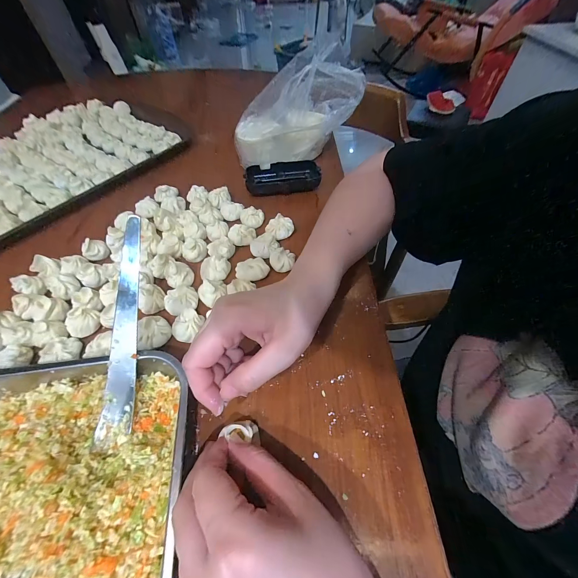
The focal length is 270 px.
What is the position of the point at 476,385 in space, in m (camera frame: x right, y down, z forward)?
(0.191, 0.098, 0.272)

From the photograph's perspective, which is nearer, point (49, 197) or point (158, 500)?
point (158, 500)

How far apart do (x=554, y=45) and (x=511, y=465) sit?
1823mm

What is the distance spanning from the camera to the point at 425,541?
18.2cm

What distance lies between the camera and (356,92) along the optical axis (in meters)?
0.42

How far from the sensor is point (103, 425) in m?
0.21

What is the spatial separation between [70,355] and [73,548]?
0.501 ft

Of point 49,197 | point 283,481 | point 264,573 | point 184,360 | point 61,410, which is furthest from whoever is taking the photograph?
point 49,197

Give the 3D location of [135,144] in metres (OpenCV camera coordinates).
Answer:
(-0.279, -0.261, 0.485)

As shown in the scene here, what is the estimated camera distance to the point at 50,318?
27.8cm

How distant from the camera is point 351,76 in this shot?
1.325 ft

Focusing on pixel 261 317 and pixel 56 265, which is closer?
pixel 261 317

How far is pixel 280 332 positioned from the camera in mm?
198

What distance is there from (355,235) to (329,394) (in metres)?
0.16

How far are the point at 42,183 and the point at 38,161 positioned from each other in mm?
81

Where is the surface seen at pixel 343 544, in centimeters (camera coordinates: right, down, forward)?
(2.9, 13.9, 14.5)

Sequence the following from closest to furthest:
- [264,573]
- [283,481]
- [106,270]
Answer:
1. [264,573]
2. [283,481]
3. [106,270]

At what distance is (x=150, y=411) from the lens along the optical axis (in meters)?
0.22

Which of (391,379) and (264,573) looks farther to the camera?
(391,379)

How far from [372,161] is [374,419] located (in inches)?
12.09

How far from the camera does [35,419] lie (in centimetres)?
20.8

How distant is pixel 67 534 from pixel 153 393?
0.295 feet

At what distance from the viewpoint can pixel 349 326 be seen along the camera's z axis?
0.28 metres
